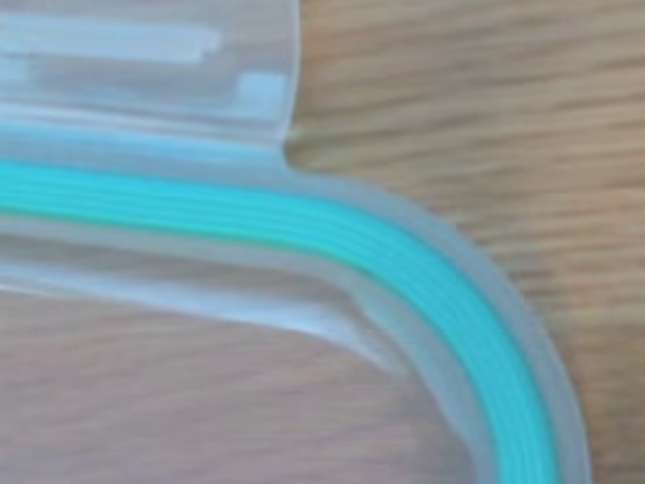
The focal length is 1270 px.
How far into the scene is the surface at 446,281, counting from the camera? Answer in a sentence.
Answer: From where the picture was taken, the surface at 446,281 is about 15.1 centimeters away.
What distance separates the surface at 385,398 from the camera? Answer in a sentence.
Answer: From where the picture was taken, the surface at 385,398 is about 15.6 centimeters away.
i need the depth for the surface at 321,240
Answer in a sentence.
Answer: The distance from the camera to the surface at 321,240 comes out to 15.6 centimeters.
What's the depth to the surface at 436,26? Answer in a sentence.
Answer: From the lens, the surface at 436,26 is about 15.2 centimeters away.
Depth reading at the surface at 573,39? Answer in a sentence.
Answer: The estimated depth of the surface at 573,39 from the camera is 14.7 centimeters.
